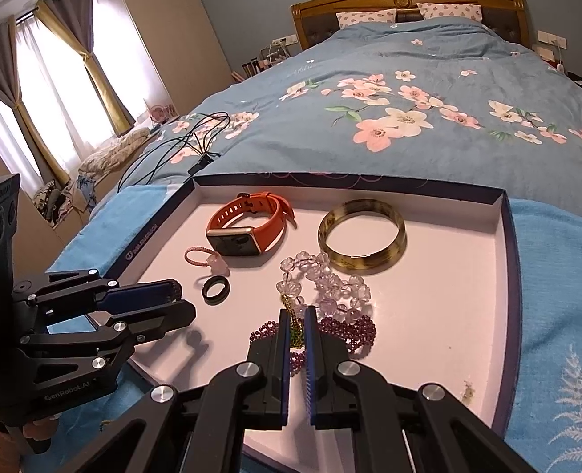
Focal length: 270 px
distance camera to the spot at <66, 232>: 5 feet.
direct distance the spot at <280, 75>–the spot at <283, 21>: 5 feet.
dist the spot at <108, 228> to the spot at <226, 67>: 9 feet.
the spot at <108, 228> observed depth: 1 foot.
